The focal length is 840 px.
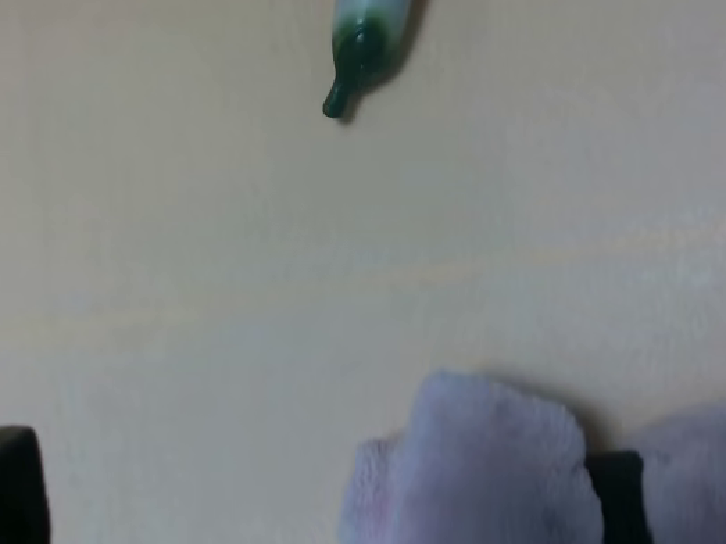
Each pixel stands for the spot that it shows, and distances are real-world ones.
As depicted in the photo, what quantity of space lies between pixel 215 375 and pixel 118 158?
107mm

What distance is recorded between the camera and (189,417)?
37.3 centimetres

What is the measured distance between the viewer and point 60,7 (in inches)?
15.18

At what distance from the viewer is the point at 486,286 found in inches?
14.57

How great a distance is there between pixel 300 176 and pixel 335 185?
0.63 inches

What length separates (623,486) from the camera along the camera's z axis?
309 mm

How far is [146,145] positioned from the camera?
1.247 feet

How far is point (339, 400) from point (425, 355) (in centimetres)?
4.2

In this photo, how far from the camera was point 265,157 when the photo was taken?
14.86 inches

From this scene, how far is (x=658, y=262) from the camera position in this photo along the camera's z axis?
1.204 feet

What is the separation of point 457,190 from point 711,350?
0.13m

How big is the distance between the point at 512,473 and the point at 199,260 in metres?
0.17

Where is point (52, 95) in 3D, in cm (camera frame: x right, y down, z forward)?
(-14.1, -8.0, 38.3)

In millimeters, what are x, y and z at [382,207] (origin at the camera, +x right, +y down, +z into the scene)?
(9, -29, 374)

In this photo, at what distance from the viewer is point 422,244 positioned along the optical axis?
1.221ft

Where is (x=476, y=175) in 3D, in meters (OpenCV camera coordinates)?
(0.050, -0.043, 0.373)

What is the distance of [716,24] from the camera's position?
0.37m

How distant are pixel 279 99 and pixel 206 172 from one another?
0.153ft
